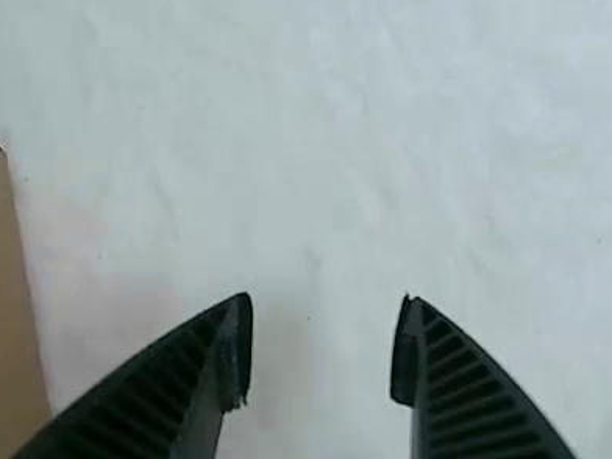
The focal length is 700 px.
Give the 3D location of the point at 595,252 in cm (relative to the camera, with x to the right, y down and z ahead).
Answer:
(6.9, 0.5, 17.0)

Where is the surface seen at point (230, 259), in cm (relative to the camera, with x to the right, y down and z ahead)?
(-2.0, 0.8, 18.1)

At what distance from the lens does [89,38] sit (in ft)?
0.667

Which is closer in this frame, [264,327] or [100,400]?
[100,400]

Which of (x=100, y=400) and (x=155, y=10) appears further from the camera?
(x=155, y=10)

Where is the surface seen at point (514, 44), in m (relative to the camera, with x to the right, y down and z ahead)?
(0.054, -0.048, 0.186)

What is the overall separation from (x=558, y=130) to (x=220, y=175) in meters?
0.087

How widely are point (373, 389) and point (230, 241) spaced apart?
0.052m

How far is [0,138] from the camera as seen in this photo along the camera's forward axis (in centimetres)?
20.1

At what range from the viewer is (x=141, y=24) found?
20.6 centimetres

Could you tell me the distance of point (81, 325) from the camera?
18.1cm

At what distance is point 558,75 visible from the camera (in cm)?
18.3

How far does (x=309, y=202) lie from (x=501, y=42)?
0.066 metres

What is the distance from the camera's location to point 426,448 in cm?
9.5

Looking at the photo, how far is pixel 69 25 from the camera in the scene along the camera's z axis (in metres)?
0.205

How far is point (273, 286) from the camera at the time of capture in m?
0.177

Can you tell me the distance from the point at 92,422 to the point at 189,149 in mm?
108

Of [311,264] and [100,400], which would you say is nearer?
[100,400]

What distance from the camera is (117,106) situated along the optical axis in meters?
0.201

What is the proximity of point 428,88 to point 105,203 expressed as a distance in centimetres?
9.3

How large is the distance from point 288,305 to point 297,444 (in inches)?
1.32
